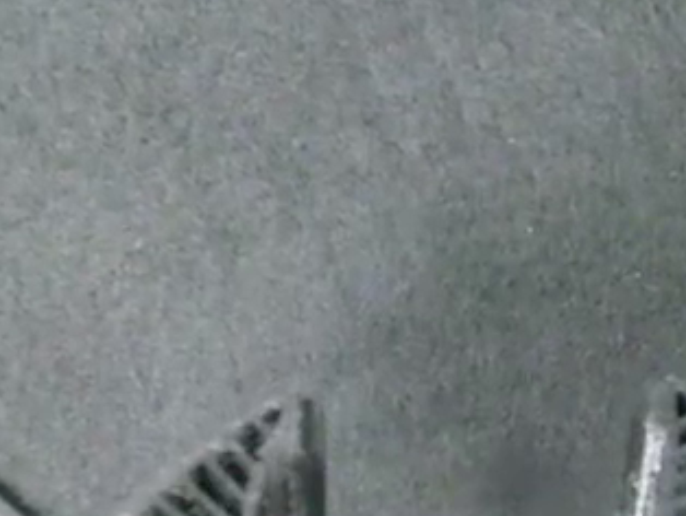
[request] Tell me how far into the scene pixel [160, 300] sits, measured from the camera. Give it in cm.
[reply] 16.0 centimeters.
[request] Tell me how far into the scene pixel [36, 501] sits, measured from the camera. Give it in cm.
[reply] 15.8 centimeters.
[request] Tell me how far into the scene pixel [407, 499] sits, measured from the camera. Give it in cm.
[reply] 15.1 centimeters.
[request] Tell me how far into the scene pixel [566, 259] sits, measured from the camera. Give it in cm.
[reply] 15.3 centimeters.
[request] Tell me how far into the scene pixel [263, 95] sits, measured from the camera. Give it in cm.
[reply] 16.3 centimeters.
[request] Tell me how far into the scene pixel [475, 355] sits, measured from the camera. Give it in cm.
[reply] 15.3 centimeters.
